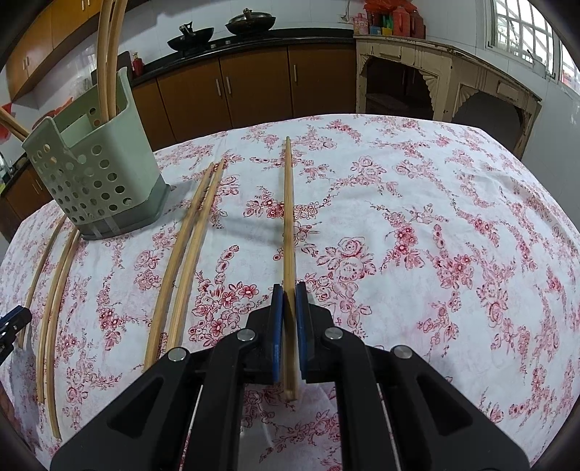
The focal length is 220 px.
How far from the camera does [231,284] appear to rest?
0.14 metres

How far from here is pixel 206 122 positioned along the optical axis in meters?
1.17

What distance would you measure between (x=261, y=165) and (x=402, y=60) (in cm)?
86.4

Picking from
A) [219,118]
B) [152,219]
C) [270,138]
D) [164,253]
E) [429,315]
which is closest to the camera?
[429,315]

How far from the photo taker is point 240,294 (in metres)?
0.13

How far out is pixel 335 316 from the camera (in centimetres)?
12.0

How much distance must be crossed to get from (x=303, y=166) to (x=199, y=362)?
0.20 m

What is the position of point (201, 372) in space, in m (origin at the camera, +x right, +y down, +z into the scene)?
(-0.032, 0.049, 0.064)

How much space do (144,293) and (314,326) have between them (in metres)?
0.13

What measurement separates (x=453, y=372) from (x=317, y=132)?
29.4 centimetres

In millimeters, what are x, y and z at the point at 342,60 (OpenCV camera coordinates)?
(306, -1027, 991)

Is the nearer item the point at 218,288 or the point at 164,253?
the point at 218,288

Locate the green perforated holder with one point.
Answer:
[98, 170]

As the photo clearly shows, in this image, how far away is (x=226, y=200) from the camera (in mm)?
194

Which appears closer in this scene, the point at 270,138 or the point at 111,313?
the point at 111,313

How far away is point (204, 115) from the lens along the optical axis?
3.724ft

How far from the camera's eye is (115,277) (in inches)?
5.75

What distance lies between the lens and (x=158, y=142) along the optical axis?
1174mm
